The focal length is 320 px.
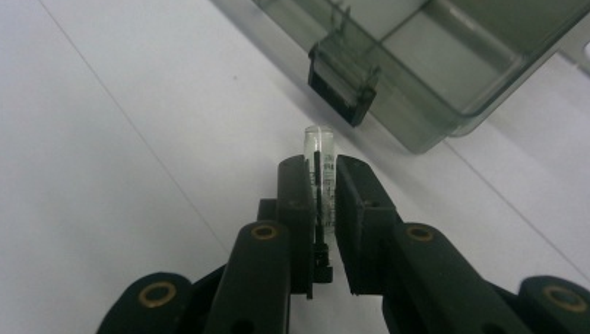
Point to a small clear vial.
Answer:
(319, 148)

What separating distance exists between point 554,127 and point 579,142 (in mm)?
10

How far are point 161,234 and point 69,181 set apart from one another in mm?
46

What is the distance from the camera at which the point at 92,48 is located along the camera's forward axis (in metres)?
0.143

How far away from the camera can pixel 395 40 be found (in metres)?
0.137

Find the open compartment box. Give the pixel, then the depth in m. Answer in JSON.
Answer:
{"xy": [451, 80], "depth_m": 0.131}

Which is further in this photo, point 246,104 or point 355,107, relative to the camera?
point 246,104

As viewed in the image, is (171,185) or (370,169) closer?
(370,169)

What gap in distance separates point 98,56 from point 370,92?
0.123 metres

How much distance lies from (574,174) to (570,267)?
3.5cm

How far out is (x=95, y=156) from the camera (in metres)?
0.130

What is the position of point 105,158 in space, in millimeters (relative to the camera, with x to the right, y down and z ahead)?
(-78, -4, 130)

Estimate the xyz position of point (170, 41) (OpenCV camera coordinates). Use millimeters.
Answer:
(-57, -57, 143)

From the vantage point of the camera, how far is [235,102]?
0.134 metres

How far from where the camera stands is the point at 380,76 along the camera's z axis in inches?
3.79

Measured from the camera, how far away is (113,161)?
0.129 metres

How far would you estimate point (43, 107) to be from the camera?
0.447ft

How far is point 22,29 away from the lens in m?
0.147
